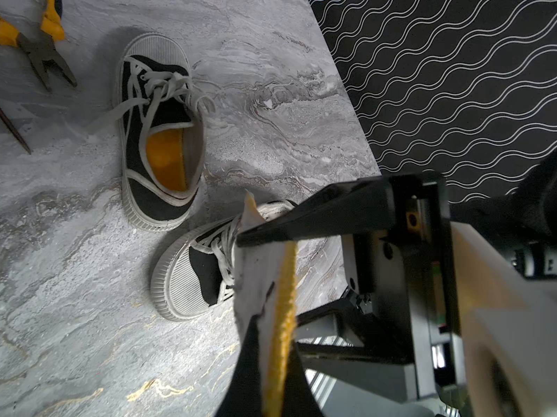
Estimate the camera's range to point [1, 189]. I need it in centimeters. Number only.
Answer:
21.8
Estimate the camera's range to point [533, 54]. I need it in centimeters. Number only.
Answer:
41.9
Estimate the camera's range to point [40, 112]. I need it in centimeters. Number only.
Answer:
24.1
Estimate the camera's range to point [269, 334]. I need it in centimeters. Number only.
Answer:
8.0
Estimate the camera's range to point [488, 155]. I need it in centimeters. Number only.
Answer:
52.8
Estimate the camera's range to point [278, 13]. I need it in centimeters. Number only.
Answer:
49.6
